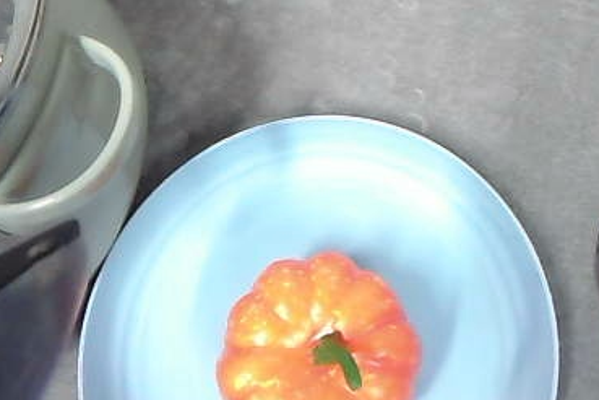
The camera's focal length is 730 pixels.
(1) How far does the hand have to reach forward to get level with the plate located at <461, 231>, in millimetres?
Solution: 181 mm
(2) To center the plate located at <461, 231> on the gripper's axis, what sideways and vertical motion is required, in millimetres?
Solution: Right 55 mm, then down 109 mm
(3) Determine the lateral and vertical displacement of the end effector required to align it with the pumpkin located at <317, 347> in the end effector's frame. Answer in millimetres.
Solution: Left 10 mm, then down 113 mm
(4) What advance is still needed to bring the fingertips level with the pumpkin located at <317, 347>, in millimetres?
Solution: 106 mm
